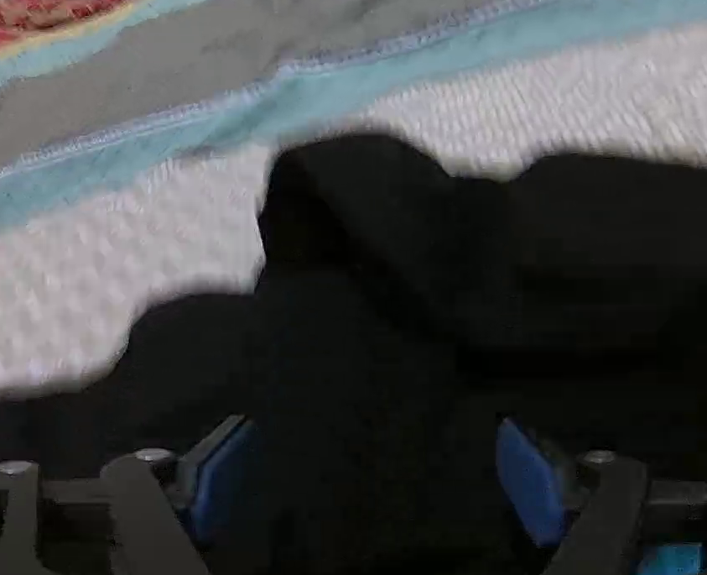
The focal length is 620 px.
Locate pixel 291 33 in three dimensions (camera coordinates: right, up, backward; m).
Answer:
(-0.068, 0.269, -0.625)

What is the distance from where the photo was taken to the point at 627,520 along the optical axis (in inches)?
2.86

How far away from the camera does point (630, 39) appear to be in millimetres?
425

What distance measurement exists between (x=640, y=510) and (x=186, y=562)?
0.060m

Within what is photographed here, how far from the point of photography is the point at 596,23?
45.7cm

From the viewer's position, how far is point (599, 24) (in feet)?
1.493

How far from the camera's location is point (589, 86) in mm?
389

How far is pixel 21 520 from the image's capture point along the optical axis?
7.2cm

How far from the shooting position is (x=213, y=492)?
0.325 ft

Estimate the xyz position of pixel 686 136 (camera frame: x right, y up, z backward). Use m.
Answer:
(0.174, 0.080, -0.290)

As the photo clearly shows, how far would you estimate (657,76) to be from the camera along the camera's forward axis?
0.358 meters

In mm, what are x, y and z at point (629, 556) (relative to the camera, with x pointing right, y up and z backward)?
(33, -33, -65)

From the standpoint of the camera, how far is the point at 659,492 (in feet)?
0.275
